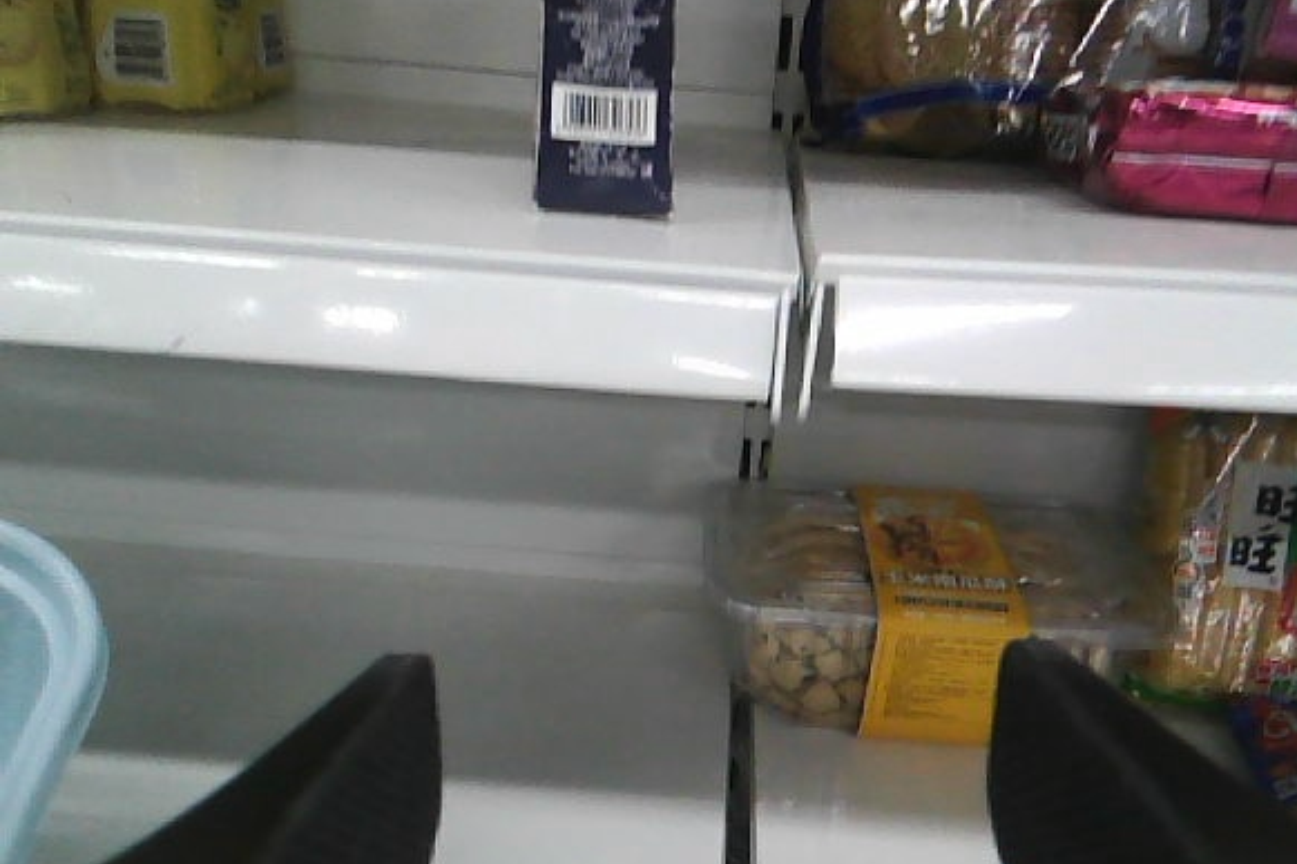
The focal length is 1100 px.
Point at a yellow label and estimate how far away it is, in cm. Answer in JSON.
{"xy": [918, 615], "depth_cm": 53.4}
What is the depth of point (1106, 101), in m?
0.36
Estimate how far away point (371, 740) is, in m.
0.09
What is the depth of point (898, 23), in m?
0.49
